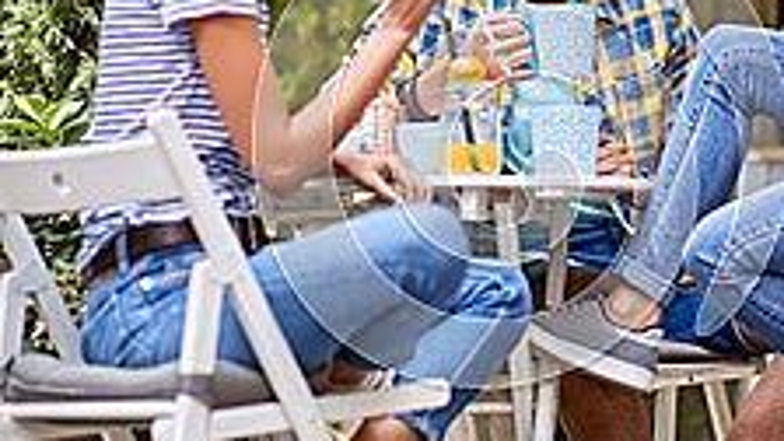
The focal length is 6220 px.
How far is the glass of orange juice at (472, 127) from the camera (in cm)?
842.2
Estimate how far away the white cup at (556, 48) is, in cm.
875.0
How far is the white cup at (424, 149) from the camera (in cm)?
828.9
